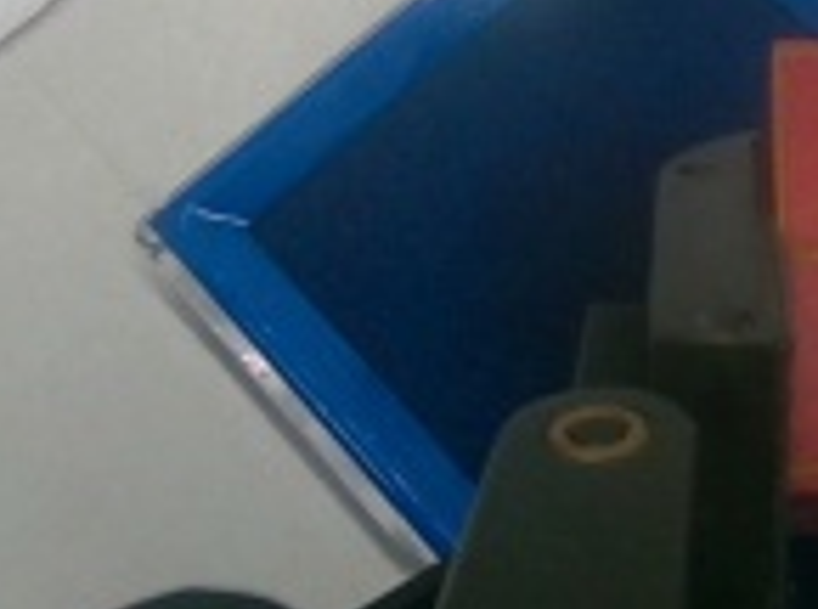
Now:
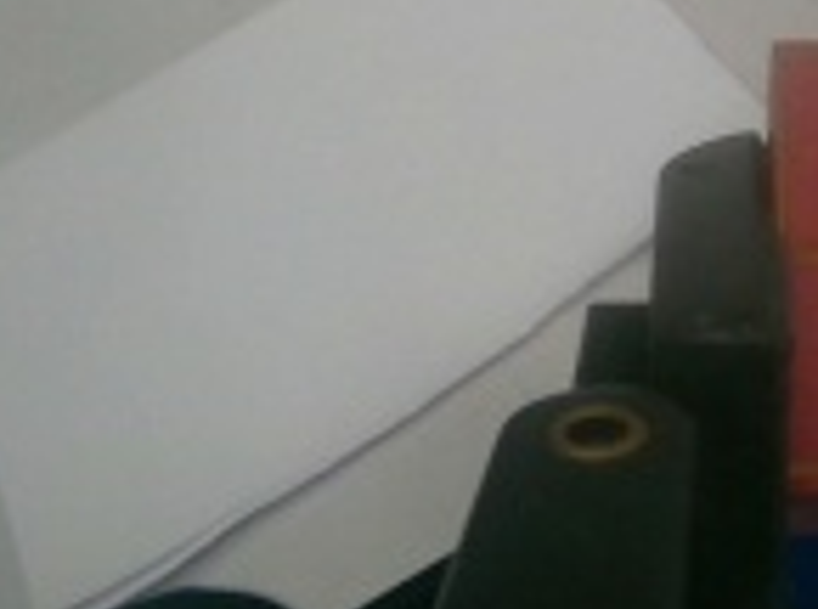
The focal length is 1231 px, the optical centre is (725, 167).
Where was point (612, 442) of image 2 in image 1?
on the gripper
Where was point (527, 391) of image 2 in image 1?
[38, 79]
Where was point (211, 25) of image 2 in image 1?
out of view
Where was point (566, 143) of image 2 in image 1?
out of view
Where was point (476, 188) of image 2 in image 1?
out of view
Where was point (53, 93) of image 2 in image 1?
out of view
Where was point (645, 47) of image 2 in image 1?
out of view
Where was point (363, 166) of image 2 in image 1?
out of view
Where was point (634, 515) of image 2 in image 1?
on the gripper
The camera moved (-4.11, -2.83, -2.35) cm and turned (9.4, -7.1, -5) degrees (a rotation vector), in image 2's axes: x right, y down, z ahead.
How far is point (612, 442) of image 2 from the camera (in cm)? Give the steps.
In image 1: it moves with the camera, so can't triangulate
Depth: about 7.3 cm
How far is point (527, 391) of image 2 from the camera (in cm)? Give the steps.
In image 1: (38, 79)
Lens distortion: small
Corrected for the turn = (38, 79) rotated by (-9.4, 7.1, 5) degrees = (228, 231)
Shift in x = 228 - 527 = -299 px
Pixels from centre = 228 - 725 = -497 px
Depth = (focal length * move right - pixels from centre * move ahead) / shift = (1231 * (-4.11) - (-497) * (-2.35)) / (-299) = (-5059.41 - 1167.95) / (-299) = -6227.36 / (-299) = 20.8 cm
